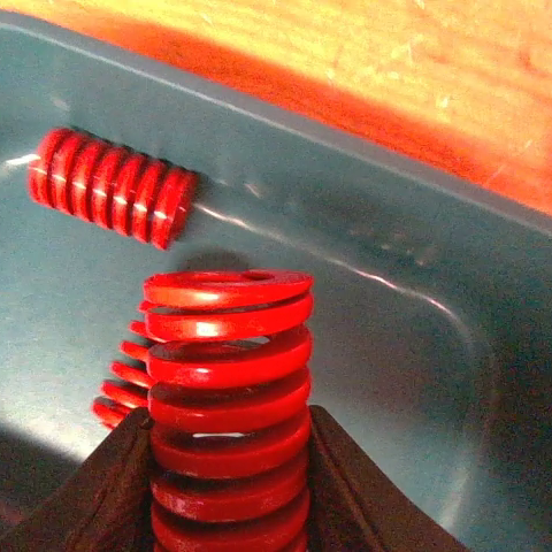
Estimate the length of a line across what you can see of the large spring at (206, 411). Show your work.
Actual size ~ 2.6 cm
Opposite edges: (150, 411), (307, 411)
Size in the image = 307 - 150 = 157 px
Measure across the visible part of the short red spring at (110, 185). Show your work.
Actual size ~ 2.8 cm
Opposite edges: (96, 224), (124, 147)
Size in the image = sqrt((124 - 96)**2 + (224 - 147)**2) = 82 px
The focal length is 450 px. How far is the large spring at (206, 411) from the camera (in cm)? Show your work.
Distance from the camera = focal length * actual size / size in the image = 450 * 2.6 / 157 = 7.5 cm
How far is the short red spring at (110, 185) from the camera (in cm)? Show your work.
Distance from the camera = focal length * actual size / size in the image = 450 * 2.8 / 82 = 15.4 cm
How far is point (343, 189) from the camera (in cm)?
13.1
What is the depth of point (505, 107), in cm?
19.0
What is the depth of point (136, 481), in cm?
7.4
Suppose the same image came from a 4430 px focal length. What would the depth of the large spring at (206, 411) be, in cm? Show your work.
Distance from the camera = focal length * actual size / size in the image = 4430 * 2.6 / 157 = 73.4 cm
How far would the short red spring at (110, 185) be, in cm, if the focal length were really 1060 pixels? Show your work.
Distance from the camera = focal length * actual size / size in the image = 1060 * 2.8 / 82 = 36.2 cm
